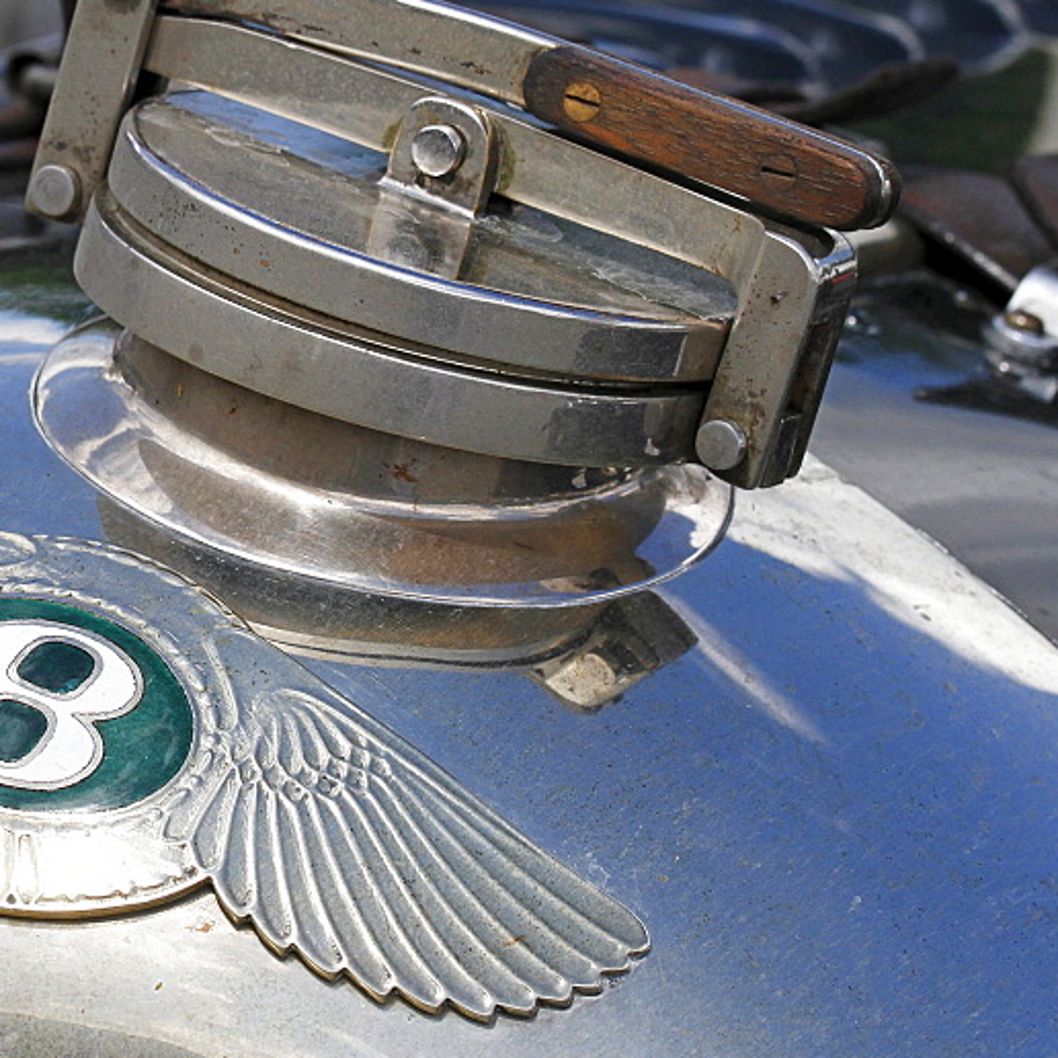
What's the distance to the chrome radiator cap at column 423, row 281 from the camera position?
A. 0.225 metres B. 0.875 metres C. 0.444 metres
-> C
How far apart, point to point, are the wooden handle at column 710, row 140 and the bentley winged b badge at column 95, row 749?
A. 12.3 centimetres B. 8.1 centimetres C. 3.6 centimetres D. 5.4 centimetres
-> A
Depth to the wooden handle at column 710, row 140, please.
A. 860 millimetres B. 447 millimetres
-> B
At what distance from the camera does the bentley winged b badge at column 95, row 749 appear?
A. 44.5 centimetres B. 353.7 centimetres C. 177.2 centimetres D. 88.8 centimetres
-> A
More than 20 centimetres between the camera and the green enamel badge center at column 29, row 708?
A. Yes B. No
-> A
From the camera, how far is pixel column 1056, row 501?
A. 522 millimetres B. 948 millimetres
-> A
